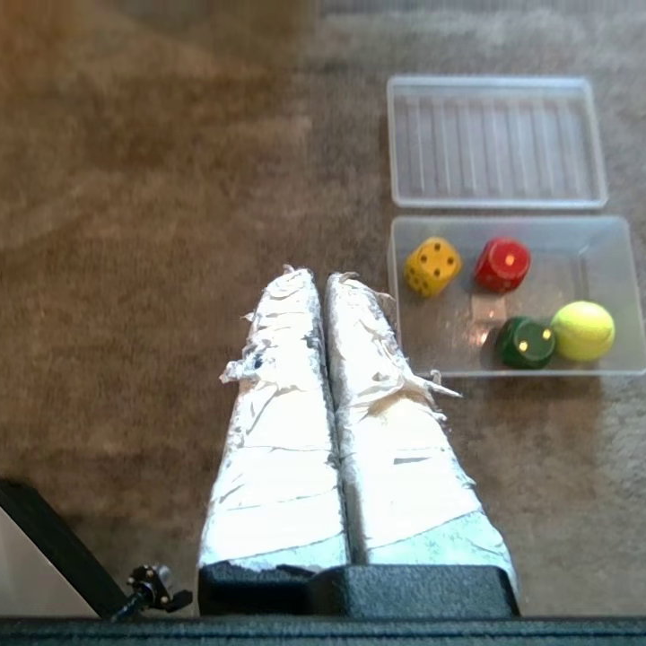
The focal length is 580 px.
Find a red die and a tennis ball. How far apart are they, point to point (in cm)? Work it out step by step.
Red die: pixel (501, 264), depth ≈ 66.5 cm
Tennis ball: pixel (582, 329), depth ≈ 64.4 cm
Gap in the image plane ≈ 11.2 cm
Depth gap = 66.5 - 64.4 = 2.1 cm
Distance = √(gap in the image plane² + depth gap²) = √(11.2² + 2.1²) = 11.4 cm
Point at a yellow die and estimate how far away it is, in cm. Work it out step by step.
Position in the image: (432, 266)
Opposite edges: (409, 288), (452, 245)
Span in pixels = √((452 - 409)² + (288 - 245)²) = 61 px
True span ≈ 6.8 cm
Depth = focal length × true span / span in pixels = 580 × 6.8 / 61 = 64.7 cm
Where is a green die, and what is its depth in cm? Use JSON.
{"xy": [526, 343], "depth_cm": 64.3}
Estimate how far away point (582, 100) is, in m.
0.768
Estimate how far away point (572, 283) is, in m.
0.712
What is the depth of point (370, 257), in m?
0.724
